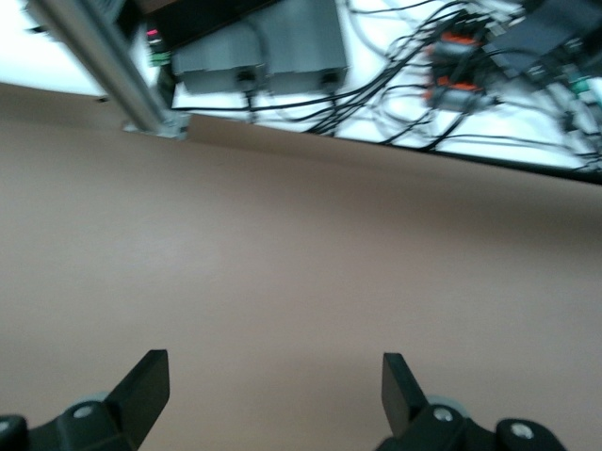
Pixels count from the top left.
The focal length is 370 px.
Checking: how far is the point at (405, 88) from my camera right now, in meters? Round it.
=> 0.56 meters
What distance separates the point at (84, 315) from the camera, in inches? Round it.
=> 18 inches
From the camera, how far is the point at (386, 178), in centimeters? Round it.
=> 53 centimeters
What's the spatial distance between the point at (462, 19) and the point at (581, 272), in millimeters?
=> 421 millimeters
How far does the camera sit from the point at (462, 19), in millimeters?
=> 562 millimeters
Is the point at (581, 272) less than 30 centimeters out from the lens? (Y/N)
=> N
